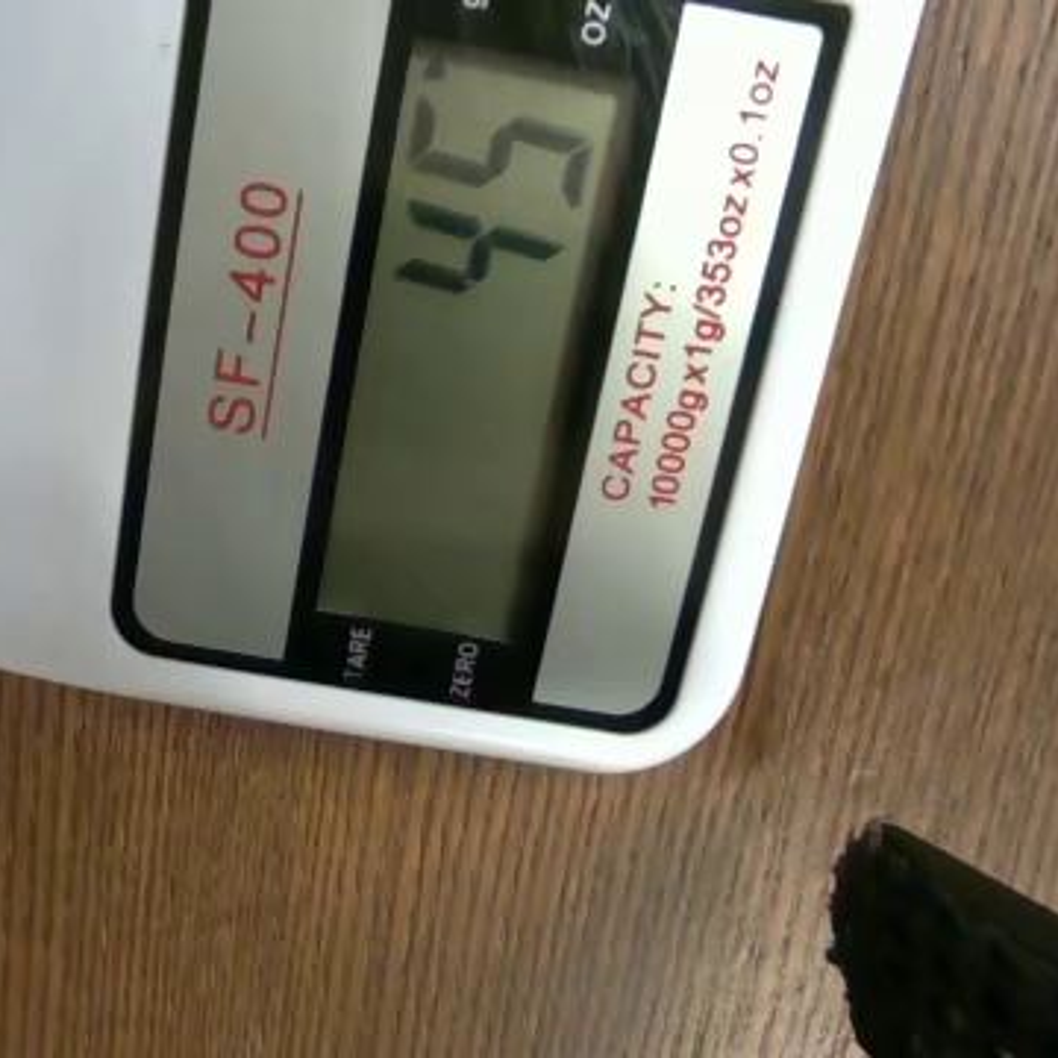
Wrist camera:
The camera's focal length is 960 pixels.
<question>For my lab report, what is the width of the display seen at (512,121)?</question>
<answer>That'd be about 2.0 cm.</answer>
<question>Compute the real length of the display seen at (512,121).</question>
<answer>Probably 5.2 cm.</answer>
